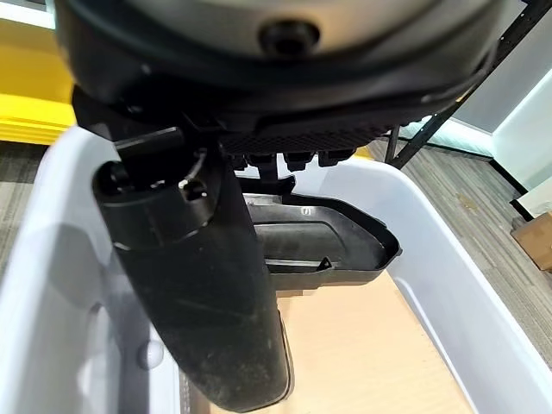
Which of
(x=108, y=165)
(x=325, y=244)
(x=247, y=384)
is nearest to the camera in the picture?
(x=108, y=165)

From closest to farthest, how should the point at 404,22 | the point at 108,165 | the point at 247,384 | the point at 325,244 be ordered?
the point at 404,22, the point at 108,165, the point at 247,384, the point at 325,244

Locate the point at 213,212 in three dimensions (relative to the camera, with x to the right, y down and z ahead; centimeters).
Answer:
(-1.5, -0.1, 6.3)

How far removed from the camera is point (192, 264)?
6.6cm

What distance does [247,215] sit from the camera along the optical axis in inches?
2.97

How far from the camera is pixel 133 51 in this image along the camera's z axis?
0.043 metres

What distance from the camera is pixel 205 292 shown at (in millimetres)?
72

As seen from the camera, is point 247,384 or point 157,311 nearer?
point 157,311

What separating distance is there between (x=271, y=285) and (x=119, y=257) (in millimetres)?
47

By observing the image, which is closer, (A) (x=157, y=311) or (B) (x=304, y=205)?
(A) (x=157, y=311)

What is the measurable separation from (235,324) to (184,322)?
1.5cm

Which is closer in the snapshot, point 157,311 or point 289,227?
point 157,311

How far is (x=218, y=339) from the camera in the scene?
8.3 centimetres

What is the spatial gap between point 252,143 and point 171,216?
0.026 metres

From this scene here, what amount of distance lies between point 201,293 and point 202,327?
1.4 cm

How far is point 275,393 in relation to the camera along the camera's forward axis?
10.7 centimetres

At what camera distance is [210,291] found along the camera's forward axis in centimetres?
7.2

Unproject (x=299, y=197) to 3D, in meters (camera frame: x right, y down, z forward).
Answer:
(0.034, -0.024, 0.355)

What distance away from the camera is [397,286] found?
0.338 m

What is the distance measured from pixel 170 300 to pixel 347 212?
1.052 feet

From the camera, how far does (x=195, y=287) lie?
0.070m

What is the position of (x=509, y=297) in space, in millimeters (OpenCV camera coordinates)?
(945, 330, 1052)
